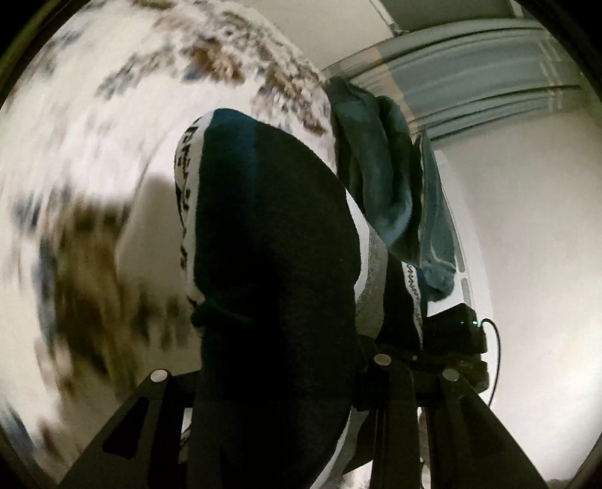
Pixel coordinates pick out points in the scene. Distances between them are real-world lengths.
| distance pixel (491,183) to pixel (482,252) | 0.48 m |
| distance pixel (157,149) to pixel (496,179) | 1.67 m |
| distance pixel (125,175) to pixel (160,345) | 0.18 m |
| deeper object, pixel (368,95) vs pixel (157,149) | Pixel (368,95) |
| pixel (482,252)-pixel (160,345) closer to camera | Pixel (160,345) |
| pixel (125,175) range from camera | 0.18 m |
